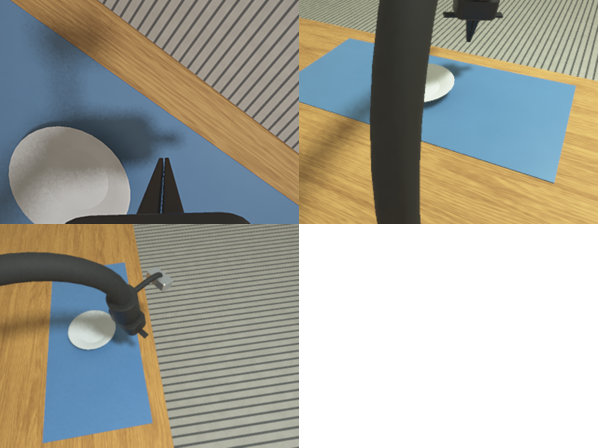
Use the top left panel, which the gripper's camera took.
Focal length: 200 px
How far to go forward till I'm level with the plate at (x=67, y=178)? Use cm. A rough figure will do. The along-axis distance from the fingertips to the plate at (x=67, y=178) works out to 7 cm.
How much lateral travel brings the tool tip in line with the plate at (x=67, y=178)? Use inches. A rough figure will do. Laterally, the plate at (x=67, y=178) lies away from the gripper tips by 5 in left.
